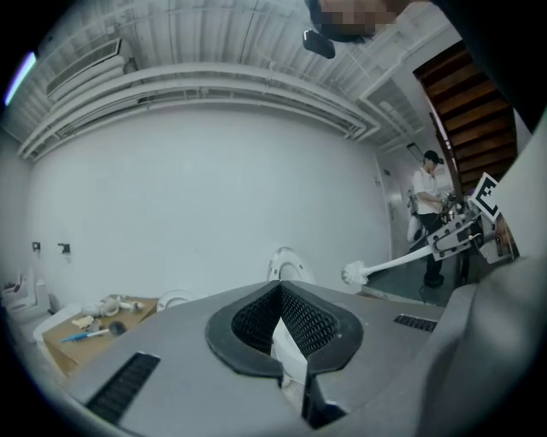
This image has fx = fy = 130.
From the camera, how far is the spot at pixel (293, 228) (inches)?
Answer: 49.0in
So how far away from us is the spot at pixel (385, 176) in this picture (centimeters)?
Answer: 199.5cm
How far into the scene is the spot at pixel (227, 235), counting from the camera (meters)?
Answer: 1.055m
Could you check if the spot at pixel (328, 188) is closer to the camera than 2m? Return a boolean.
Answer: true
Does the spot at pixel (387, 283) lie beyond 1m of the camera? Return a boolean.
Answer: true
